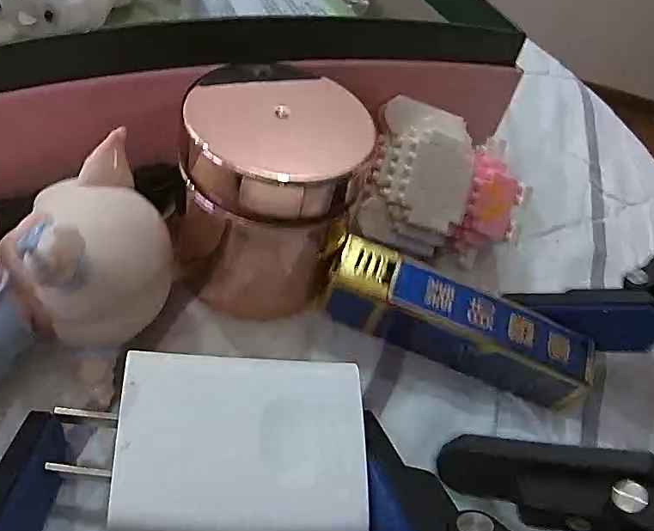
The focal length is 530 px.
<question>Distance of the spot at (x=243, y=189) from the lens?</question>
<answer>about 10.6 cm</answer>
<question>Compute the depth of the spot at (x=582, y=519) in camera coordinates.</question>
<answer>about 9.3 cm</answer>
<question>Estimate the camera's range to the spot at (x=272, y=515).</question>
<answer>about 8.8 cm</answer>
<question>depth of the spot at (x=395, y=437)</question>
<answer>about 12.5 cm</answer>
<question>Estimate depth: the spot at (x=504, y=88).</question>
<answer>about 17.2 cm</answer>
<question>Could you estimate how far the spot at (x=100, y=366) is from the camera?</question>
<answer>about 11.3 cm</answer>
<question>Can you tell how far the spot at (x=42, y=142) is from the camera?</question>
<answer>about 11.7 cm</answer>
